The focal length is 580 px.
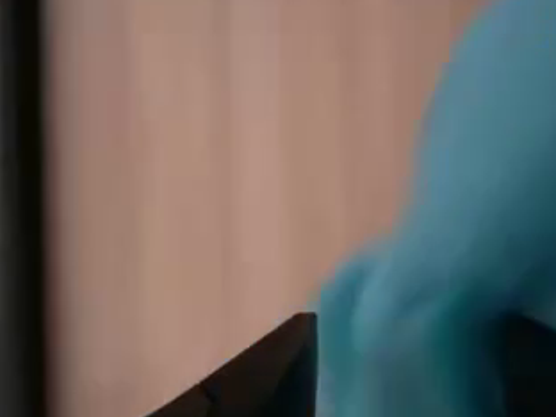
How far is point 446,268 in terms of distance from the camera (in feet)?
0.361

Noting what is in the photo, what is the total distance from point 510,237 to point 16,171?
0.253 meters

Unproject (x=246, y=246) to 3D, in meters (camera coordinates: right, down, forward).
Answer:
(-0.010, 0.013, 0.197)

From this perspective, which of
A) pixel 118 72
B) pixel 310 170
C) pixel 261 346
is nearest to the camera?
pixel 261 346

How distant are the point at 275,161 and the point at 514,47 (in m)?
0.100

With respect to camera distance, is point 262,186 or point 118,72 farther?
point 118,72

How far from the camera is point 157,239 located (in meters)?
0.232

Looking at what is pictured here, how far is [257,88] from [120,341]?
120 mm

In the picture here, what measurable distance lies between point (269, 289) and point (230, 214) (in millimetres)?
32

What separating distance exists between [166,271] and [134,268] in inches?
0.83

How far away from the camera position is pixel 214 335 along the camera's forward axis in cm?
20.6

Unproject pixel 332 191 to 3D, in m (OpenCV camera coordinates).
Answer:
(0.017, -0.005, 0.174)

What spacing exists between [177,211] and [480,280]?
142 mm

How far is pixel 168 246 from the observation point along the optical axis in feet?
0.744

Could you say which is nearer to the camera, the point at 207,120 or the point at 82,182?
the point at 207,120

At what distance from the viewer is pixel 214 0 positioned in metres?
0.218

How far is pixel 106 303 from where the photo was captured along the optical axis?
254 millimetres

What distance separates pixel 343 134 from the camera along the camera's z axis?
0.566 ft

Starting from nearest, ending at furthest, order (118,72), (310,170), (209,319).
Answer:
(310,170), (209,319), (118,72)

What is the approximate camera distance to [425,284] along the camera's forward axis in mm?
115

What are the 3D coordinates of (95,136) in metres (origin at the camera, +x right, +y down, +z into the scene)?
(-0.078, -0.031, 0.268)

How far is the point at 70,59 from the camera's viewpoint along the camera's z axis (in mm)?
287

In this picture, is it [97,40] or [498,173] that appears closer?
[498,173]
